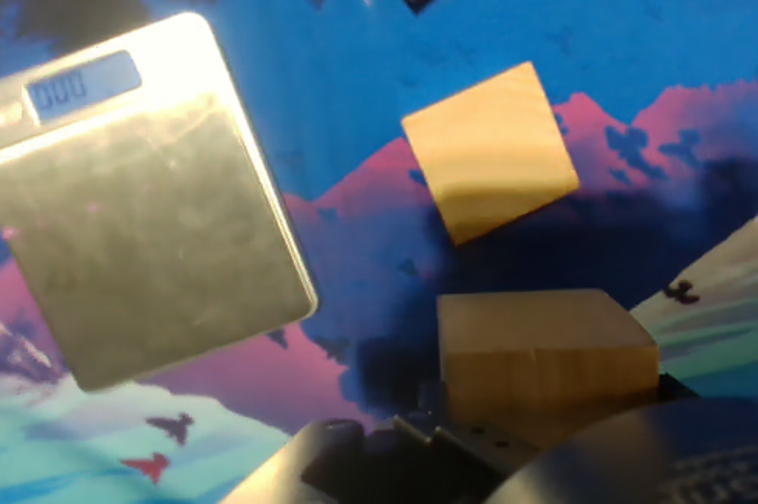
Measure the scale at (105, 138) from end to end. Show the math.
True size ≈ 12.7 cm
Endpoints: (74, 54), (194, 356)
Size in pixels = sqrt((194 - 74)^2 + (356 - 54)^2) = 325 px
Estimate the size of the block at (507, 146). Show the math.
True size ≈ 4.8 cm
Endpoints: (427, 182), (556, 125)
Size in pixels = sqrt((556 - 427)^2 + (182 - 125)^2) = 141 px
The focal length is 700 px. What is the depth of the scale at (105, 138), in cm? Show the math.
Distance = focal length * true size / size in pixels = 700 * 12.7 / 325 = 27.4 cm
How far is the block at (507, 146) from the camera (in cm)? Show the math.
Distance = focal length * true size / size in pixels = 700 * 4.8 / 141 = 23.8 cm
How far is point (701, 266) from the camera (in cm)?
30.4
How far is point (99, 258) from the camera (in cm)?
27.7
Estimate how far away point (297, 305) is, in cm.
28.7
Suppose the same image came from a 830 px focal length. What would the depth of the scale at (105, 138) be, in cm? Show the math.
Distance = focal length * true size / size in pixels = 830 * 12.7 / 325 = 32.4 cm
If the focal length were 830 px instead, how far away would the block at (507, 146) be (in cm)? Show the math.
Distance = focal length * true size / size in pixels = 830 * 4.8 / 141 = 28.3 cm
